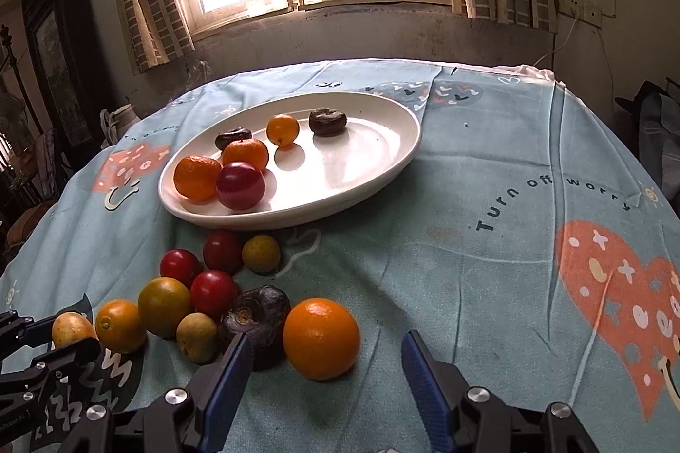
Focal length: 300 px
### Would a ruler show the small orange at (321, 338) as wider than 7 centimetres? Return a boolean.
False

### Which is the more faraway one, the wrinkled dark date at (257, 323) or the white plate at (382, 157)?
The white plate is the more distant one.

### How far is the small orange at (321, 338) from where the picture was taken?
I'd estimate 13.1 centimetres.

